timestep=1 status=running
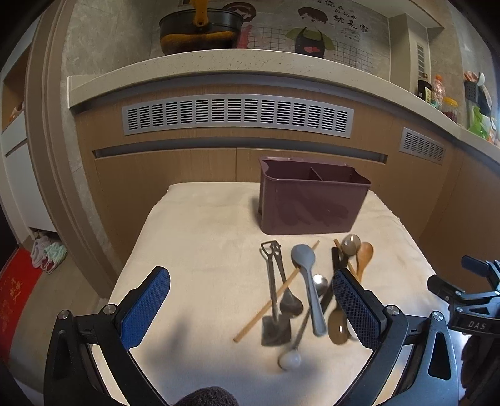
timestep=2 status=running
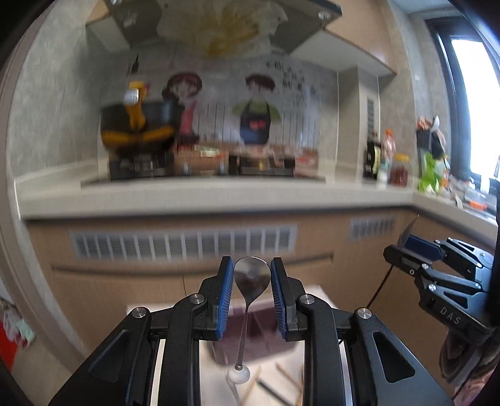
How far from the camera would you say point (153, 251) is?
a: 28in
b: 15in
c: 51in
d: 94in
b
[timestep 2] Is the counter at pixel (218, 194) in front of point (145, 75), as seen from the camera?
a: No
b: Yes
b
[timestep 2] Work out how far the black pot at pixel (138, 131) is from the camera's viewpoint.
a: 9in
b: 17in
b
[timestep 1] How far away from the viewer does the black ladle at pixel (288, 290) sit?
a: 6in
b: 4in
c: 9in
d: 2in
c
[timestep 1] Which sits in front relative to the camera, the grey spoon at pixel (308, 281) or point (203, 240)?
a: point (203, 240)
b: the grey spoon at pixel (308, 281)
b
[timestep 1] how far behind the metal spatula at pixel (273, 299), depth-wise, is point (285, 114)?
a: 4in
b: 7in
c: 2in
b
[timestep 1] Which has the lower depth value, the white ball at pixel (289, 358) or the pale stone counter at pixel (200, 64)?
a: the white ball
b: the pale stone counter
a
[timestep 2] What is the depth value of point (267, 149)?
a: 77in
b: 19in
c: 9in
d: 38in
d
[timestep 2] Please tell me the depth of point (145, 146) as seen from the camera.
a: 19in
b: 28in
a
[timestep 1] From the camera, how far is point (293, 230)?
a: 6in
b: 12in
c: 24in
b
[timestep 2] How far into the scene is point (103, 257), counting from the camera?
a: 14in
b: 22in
a
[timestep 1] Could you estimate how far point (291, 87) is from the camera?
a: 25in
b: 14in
b
